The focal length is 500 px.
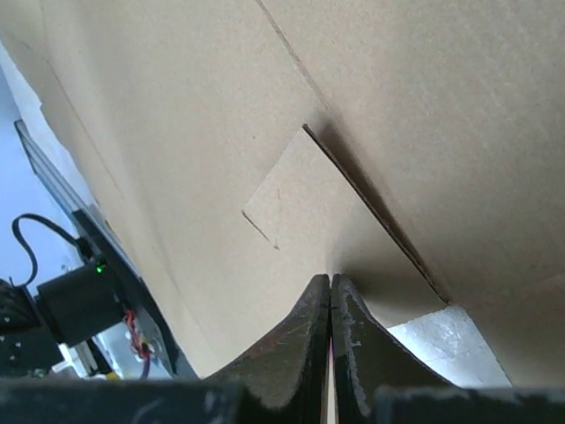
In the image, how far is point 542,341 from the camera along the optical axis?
0.097 m

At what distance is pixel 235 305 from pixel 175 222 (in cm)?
6.1

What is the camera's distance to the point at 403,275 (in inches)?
4.88

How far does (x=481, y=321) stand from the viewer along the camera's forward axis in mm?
110

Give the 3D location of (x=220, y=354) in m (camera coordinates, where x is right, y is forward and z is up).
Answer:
(-0.038, 0.315, -0.088)

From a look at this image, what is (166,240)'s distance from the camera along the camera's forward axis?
312mm

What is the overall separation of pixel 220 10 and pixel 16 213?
683mm

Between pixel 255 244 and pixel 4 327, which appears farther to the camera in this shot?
pixel 4 327

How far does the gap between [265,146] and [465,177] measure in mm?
76

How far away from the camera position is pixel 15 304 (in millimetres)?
429

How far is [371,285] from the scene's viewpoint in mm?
138

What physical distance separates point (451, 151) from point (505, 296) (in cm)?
3.3

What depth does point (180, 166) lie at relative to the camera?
0.772 feet

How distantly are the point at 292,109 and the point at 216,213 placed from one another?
9.2 centimetres

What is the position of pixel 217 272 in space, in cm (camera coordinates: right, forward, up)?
(-3.1, 25.3, -3.0)

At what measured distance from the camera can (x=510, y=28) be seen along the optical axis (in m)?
0.077

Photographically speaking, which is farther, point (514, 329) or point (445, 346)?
point (445, 346)

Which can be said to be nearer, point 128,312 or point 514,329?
point 514,329

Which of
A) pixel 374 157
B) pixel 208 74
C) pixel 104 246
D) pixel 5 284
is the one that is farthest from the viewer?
pixel 104 246

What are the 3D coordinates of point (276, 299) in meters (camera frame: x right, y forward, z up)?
(-0.002, 0.202, -0.035)

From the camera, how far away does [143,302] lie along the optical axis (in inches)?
16.81

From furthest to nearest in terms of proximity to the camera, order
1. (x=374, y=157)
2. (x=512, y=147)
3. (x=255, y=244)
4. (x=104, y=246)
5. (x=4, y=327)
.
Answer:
(x=104, y=246) > (x=4, y=327) > (x=255, y=244) > (x=374, y=157) > (x=512, y=147)

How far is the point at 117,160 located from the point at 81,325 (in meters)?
0.191
